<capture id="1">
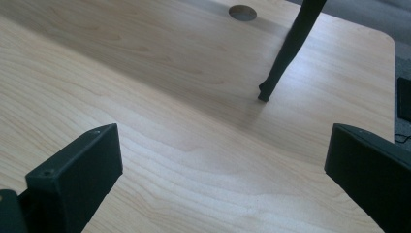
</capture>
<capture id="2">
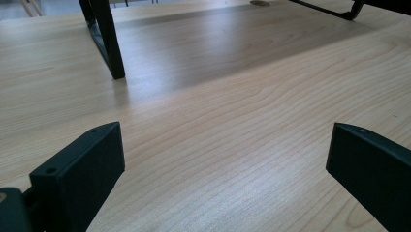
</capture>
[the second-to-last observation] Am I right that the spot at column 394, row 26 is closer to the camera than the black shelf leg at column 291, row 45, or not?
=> no
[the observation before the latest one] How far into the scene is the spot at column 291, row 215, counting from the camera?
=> 19.7 cm
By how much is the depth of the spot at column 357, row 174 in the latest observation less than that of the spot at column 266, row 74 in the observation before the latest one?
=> 20.5 cm
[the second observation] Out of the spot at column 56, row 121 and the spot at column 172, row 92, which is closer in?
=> the spot at column 56, row 121
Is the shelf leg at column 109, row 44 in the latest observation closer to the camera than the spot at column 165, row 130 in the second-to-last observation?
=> no
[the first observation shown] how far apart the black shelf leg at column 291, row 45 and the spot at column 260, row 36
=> 15.7 cm
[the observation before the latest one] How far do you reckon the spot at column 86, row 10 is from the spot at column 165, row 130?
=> 24.7 cm
